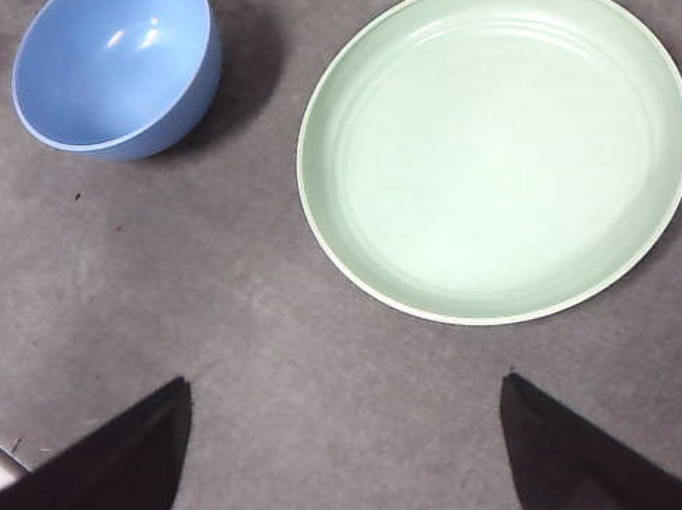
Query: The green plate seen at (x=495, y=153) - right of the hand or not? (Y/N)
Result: Y.
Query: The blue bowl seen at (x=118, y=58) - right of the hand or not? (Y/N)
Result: N.
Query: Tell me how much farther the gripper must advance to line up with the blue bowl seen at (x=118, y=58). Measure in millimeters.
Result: 343 millimeters.
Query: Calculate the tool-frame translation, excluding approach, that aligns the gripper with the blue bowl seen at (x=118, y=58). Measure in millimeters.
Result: 153 millimeters left, then 33 millimeters up.
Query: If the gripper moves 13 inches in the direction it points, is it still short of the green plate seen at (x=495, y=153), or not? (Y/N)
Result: N.
